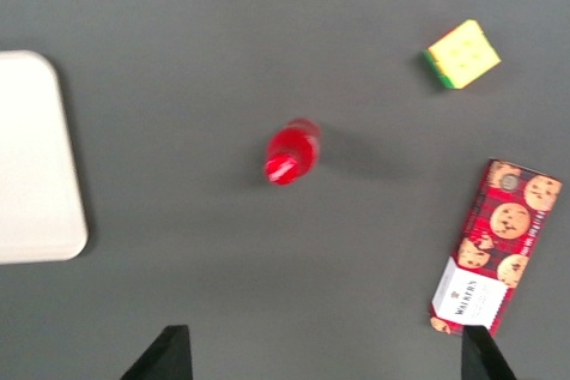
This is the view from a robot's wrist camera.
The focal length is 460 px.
Question: To reach the bottle, how far do I go left or right, up or down, forward or back?
Answer: 0.047 metres left, 0.043 metres up, 0.317 metres forward

